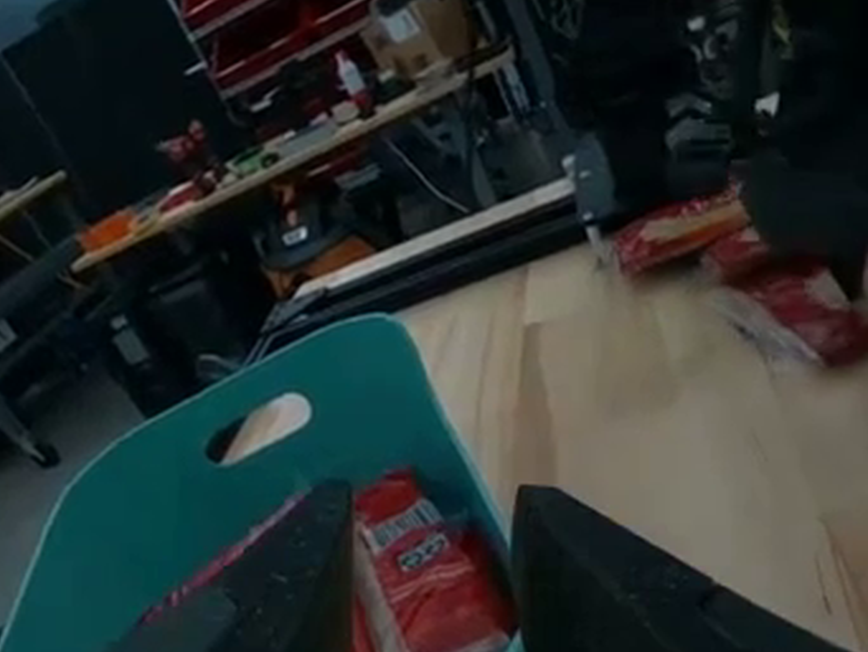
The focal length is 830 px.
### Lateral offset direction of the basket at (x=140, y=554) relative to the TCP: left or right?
left

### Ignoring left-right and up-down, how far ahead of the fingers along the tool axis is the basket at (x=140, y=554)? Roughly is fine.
0.26 m

